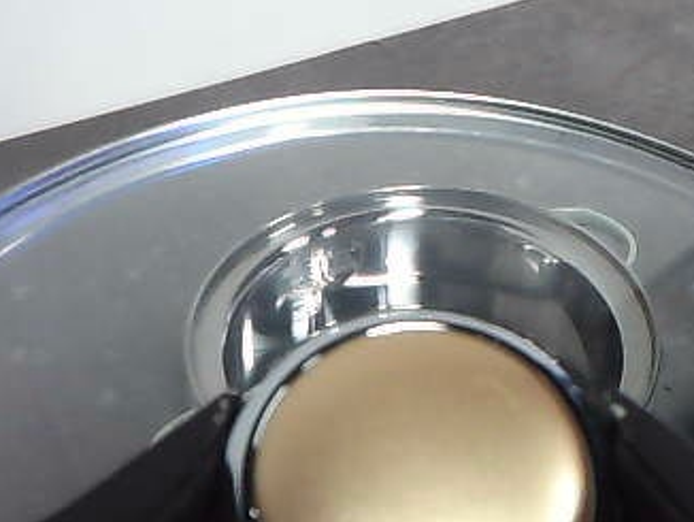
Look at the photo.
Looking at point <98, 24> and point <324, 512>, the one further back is point <98, 24>.
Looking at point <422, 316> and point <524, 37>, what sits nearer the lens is point <422, 316>.
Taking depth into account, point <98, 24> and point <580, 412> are 0.835 metres apart.
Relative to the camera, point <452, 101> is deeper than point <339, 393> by 0.113 metres.
